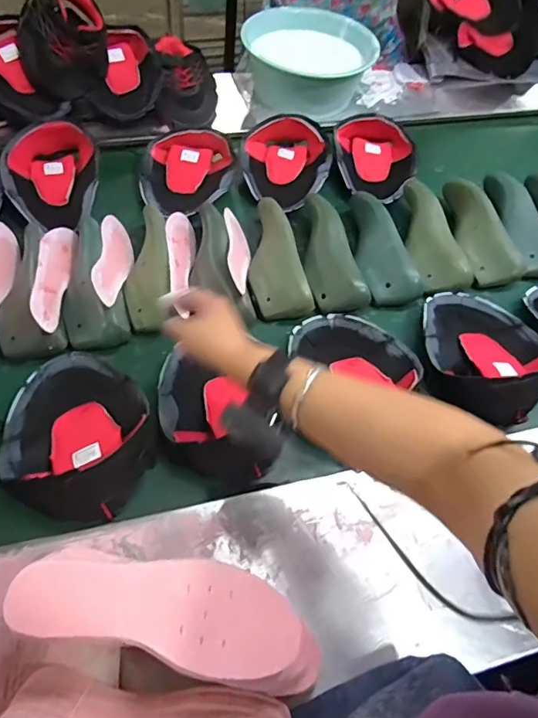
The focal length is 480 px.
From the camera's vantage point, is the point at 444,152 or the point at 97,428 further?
the point at 444,152

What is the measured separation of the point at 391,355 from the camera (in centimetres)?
72.9

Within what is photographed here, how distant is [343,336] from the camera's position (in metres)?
0.760

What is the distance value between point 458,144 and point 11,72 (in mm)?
1074

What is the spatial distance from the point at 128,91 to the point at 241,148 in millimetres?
278

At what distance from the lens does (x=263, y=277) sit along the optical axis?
2.619 ft

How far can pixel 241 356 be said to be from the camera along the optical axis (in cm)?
48.8

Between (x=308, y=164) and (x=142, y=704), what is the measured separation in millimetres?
901

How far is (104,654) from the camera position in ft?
1.661

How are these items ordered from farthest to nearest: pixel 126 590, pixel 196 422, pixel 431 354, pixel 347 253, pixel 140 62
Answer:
pixel 140 62 → pixel 347 253 → pixel 431 354 → pixel 196 422 → pixel 126 590

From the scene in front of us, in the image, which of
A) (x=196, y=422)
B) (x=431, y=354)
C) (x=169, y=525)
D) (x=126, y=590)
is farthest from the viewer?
(x=431, y=354)

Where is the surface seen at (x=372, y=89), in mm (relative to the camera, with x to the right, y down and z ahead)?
(261, -681, 1193)

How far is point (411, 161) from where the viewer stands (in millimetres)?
1046

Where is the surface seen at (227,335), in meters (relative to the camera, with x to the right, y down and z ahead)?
(-0.044, -0.025, 0.502)

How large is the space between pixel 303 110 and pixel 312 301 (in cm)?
61.3

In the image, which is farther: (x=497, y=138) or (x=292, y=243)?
(x=497, y=138)

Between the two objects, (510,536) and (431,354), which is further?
(431,354)

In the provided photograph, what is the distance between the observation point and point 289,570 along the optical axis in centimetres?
58.9

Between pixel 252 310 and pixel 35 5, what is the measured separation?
0.730 m

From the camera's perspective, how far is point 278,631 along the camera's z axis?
17.04 inches

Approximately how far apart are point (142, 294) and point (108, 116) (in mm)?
490

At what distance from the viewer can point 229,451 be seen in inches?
26.32

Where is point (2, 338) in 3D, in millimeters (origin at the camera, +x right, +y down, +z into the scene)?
(-396, -30, 708)
